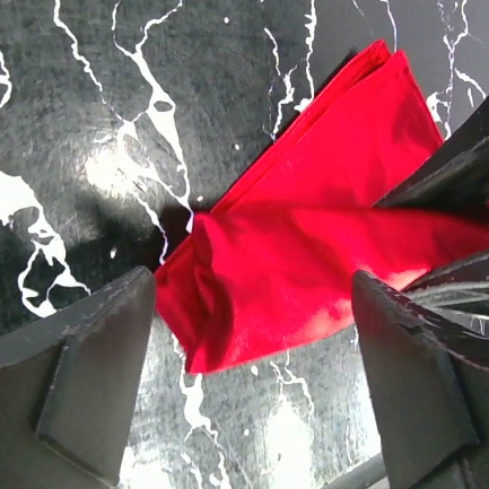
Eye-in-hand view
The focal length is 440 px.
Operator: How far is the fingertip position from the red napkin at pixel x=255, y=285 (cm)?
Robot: Around 0.5 centimeters to the red napkin.
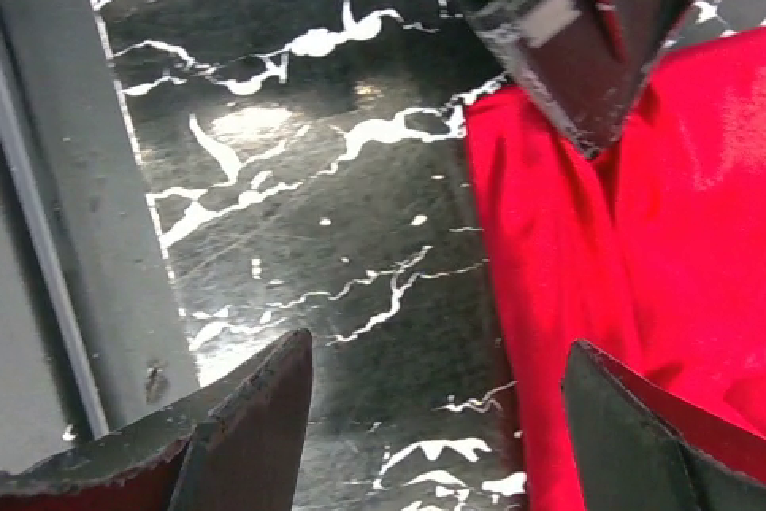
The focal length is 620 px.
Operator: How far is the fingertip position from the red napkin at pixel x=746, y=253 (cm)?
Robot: Around 10.9 centimeters to the red napkin.
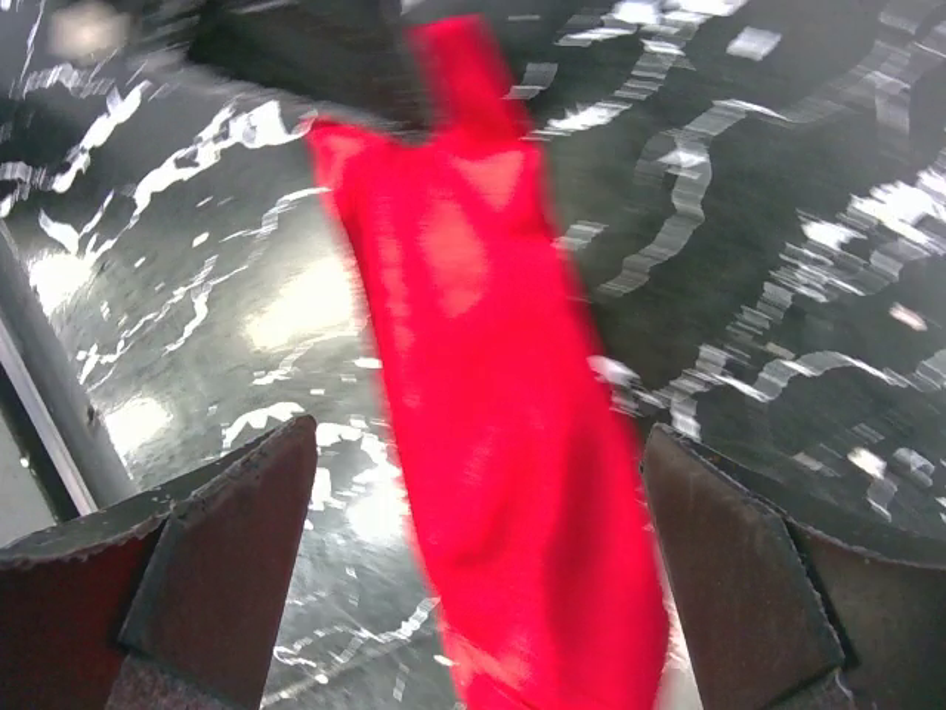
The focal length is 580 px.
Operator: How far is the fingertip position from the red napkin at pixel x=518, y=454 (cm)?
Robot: Around 3.7 centimeters to the red napkin.
